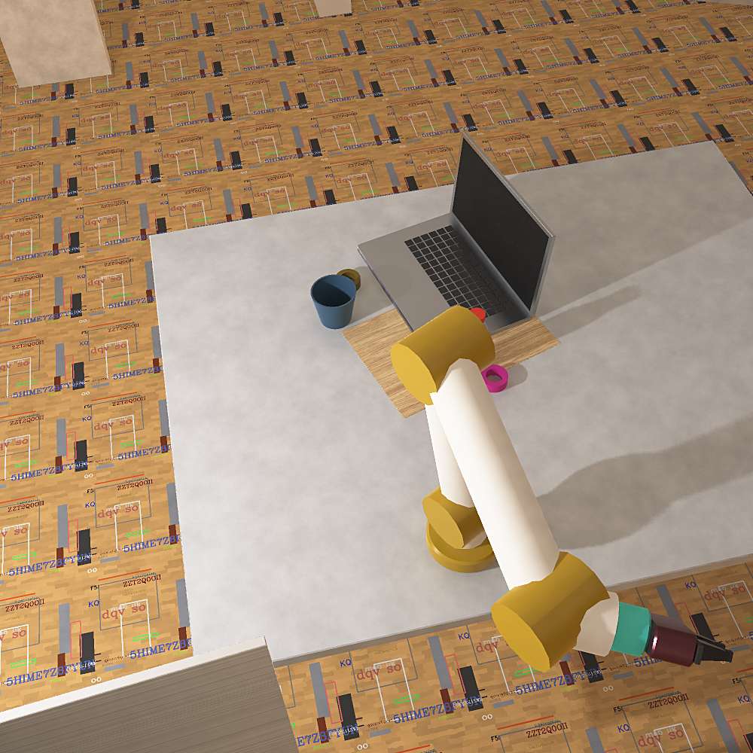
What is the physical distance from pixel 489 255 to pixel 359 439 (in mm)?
504

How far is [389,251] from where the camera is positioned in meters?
1.967

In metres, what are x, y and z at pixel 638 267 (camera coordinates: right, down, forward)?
(0.539, -0.224, 1.937)

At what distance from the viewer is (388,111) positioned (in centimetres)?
329.7

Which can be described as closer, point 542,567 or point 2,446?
point 542,567

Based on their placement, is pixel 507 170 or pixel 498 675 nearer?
pixel 498 675

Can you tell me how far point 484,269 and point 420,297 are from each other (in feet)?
0.494

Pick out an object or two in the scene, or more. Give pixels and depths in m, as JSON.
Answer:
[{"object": "cup", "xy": [333, 296], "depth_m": 1.873}]

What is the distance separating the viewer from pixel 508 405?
1.730m

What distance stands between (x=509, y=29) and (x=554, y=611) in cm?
300.2

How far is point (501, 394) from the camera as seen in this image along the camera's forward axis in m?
1.746

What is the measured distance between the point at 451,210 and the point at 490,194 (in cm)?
19.0

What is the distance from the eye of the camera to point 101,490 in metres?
2.371

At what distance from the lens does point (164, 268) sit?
77.64 inches

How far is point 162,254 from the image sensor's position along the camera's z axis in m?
1.997

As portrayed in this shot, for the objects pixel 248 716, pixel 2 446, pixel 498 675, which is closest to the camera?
pixel 248 716

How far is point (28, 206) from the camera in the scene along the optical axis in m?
3.040

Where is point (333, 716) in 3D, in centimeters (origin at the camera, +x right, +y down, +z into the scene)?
(-9.2, 72.4, 200.7)
